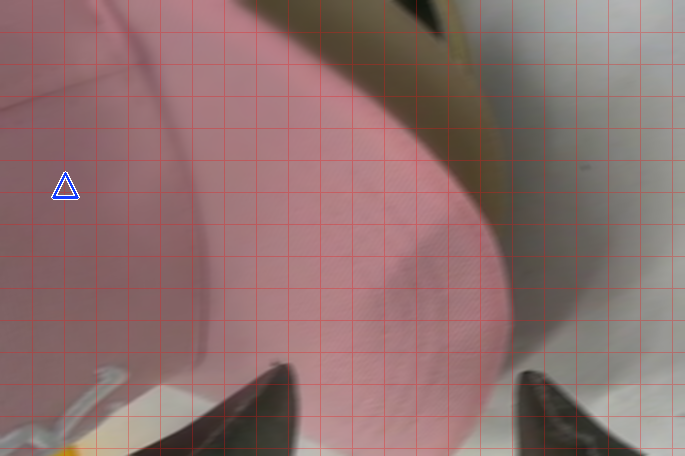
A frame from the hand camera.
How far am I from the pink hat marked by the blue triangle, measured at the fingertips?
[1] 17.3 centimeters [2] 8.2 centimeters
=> [2]
